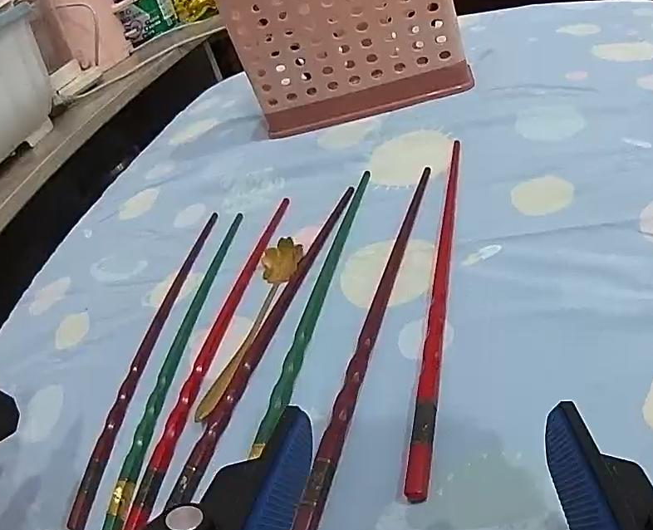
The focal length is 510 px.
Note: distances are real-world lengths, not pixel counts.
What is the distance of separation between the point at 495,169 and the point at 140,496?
0.263 meters

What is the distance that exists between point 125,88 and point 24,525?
55.1 cm

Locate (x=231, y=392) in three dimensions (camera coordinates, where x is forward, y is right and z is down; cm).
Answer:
(23.1, -4.5, 5.8)

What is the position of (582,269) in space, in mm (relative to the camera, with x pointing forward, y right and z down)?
(212, 115, 1)

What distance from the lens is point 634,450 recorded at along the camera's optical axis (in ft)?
0.470

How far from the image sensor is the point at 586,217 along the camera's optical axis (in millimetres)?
236

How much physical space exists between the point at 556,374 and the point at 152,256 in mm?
295

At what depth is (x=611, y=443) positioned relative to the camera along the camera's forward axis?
0.149 m

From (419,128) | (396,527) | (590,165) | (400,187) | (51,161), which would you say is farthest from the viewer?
(51,161)

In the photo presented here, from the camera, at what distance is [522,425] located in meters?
0.170

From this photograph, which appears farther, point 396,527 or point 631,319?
point 631,319

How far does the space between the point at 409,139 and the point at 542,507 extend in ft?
0.894

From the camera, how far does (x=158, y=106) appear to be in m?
0.854

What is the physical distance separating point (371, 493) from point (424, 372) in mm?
54

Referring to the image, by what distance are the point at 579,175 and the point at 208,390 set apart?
0.229m

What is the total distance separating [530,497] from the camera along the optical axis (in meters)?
0.148

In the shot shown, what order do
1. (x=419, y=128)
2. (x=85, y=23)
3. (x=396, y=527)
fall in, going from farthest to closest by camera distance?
(x=85, y=23), (x=419, y=128), (x=396, y=527)

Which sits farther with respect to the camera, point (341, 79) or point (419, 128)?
point (341, 79)

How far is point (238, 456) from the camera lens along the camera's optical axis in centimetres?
20.8

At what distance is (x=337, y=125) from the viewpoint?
1.381 feet

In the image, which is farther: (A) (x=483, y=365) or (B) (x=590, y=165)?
(B) (x=590, y=165)

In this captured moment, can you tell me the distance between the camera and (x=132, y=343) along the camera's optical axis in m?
0.298

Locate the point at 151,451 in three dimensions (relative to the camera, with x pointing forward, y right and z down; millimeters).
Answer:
(228, -88, 87)
